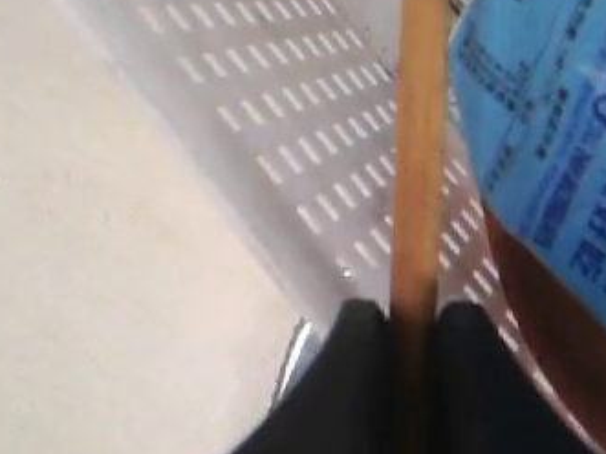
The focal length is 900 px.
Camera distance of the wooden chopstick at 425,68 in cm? 9.8
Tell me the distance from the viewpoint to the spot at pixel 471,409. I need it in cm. 8.8
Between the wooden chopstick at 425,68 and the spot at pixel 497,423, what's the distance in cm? 3.8
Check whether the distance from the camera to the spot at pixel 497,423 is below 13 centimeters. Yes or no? Yes
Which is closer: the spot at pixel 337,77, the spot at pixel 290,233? spot at pixel 290,233
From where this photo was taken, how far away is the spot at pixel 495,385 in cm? 9.3
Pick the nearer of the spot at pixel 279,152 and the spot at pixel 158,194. spot at pixel 279,152
